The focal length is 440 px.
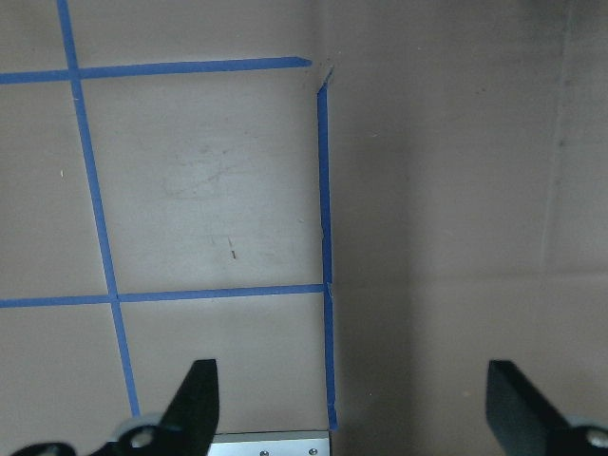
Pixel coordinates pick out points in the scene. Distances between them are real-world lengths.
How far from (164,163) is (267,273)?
156mm

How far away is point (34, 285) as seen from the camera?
48.5cm

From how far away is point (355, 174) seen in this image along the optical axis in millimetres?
456

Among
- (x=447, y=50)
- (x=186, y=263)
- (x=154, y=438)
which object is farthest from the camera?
(x=186, y=263)

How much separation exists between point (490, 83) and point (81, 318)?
502mm

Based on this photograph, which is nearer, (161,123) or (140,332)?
(161,123)

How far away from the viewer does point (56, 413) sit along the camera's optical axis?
53.5cm

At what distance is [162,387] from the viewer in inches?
20.69

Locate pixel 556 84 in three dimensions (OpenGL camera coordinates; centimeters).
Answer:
(24.0, 14.1, -43.5)

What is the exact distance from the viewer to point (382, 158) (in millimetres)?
452

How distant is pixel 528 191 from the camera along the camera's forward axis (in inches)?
18.29

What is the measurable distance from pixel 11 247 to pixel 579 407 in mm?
685

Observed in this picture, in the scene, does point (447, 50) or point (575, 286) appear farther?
point (575, 286)

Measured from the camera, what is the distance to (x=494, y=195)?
0.465 m

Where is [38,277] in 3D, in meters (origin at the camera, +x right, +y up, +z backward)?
(-0.298, -0.055, -0.483)

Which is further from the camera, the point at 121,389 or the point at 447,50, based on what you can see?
the point at 121,389

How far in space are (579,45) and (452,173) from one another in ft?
0.550

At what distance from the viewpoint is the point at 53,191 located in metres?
0.455

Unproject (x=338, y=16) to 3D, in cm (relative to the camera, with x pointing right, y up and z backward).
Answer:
(2.5, 19.6, -41.3)

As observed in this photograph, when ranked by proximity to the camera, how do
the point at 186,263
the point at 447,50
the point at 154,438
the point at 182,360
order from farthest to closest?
the point at 182,360 → the point at 186,263 → the point at 447,50 → the point at 154,438

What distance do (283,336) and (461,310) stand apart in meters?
0.204

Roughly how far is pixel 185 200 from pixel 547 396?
48.6 centimetres

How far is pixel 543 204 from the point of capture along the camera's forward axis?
46.9 cm
